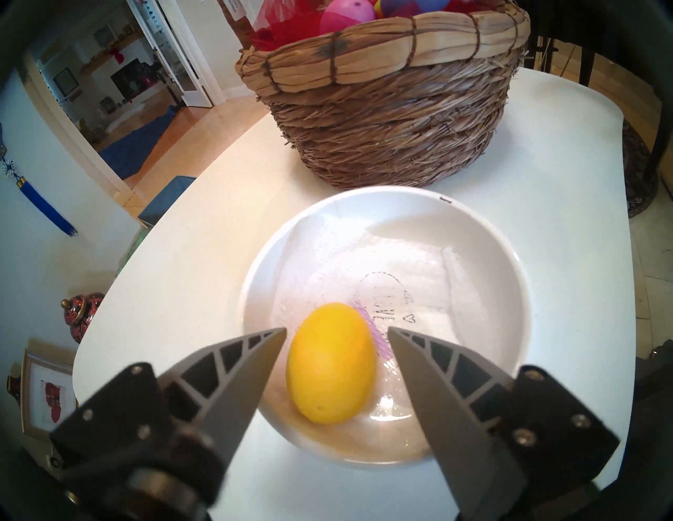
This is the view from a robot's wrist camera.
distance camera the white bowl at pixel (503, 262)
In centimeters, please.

11.4cm

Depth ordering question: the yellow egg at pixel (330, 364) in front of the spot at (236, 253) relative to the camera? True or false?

true

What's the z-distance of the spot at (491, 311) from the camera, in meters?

0.120m

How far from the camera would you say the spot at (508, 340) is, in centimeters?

10.2cm

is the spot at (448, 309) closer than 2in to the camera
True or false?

false

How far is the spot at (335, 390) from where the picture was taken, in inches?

4.0in

